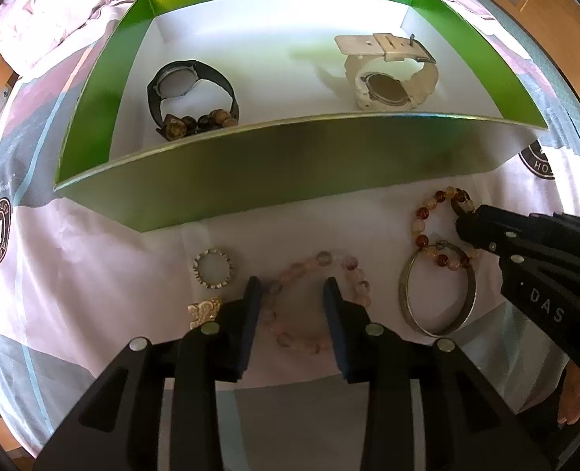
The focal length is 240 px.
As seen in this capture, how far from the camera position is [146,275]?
121 millimetres

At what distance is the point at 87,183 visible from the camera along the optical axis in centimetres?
6.2

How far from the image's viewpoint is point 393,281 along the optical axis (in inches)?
5.01

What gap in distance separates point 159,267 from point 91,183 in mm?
70

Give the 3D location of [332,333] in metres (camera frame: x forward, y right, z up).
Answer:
(0.091, 0.017, -0.040)

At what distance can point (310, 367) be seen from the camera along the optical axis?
0.379 ft

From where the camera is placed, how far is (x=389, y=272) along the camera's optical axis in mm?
128

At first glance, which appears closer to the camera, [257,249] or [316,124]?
[316,124]

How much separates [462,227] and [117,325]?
0.745ft

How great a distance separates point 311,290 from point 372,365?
0.202 ft

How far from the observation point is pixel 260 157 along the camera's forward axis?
78mm

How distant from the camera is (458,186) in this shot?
143mm

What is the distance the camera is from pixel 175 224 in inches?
4.95

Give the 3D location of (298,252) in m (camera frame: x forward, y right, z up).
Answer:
(0.128, 0.005, -0.009)

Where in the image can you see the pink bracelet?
(318,299)

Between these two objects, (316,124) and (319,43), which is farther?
(319,43)

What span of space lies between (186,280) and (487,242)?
175 mm

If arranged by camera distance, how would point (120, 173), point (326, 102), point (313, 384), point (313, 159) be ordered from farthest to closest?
point (326, 102), point (313, 384), point (313, 159), point (120, 173)
